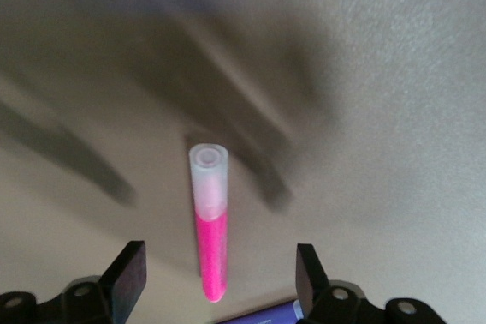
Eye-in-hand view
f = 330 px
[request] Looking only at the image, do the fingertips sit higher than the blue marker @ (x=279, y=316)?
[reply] yes
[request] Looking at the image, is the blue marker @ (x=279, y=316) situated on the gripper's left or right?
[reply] right
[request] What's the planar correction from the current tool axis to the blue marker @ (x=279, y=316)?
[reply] right by 3.9 cm / down by 7.3 cm
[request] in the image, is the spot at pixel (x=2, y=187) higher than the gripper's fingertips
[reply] yes
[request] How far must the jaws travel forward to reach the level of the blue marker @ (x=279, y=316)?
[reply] 7.6 cm
